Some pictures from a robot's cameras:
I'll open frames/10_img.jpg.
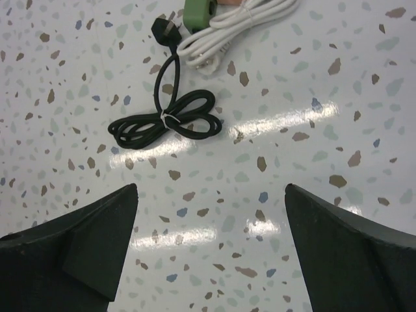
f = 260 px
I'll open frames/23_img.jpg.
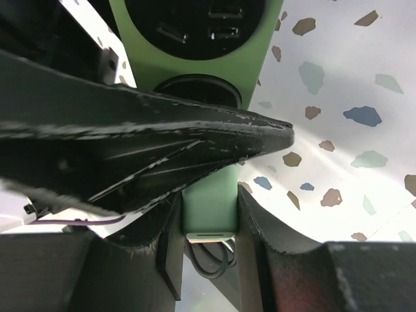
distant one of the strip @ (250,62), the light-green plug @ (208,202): the light-green plug
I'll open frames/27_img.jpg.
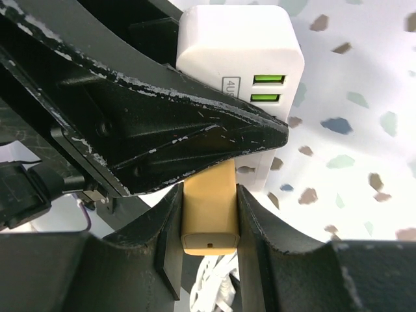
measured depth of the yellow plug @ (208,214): 5 in
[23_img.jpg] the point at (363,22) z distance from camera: 5 in
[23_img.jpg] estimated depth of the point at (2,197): 13 in
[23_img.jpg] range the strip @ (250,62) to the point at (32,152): 3 in
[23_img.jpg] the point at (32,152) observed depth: 3 in
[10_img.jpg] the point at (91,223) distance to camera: 4 in
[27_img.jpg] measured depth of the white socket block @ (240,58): 4 in
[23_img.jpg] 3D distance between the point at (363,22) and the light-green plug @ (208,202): 5 in
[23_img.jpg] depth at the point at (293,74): 6 in
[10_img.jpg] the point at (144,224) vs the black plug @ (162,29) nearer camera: the black plug @ (162,29)
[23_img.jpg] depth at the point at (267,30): 3 in
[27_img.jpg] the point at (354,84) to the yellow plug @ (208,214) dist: 5 in
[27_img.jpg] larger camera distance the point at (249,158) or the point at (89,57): the point at (249,158)
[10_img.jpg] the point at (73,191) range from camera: 17 in
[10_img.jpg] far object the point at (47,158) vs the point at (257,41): the point at (47,158)
